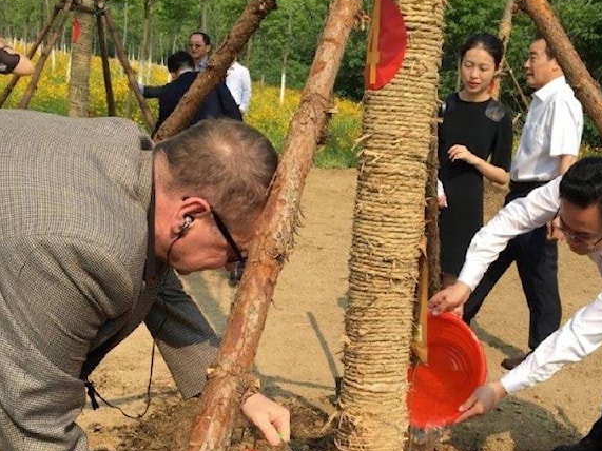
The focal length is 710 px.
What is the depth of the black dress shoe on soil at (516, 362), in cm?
421.9
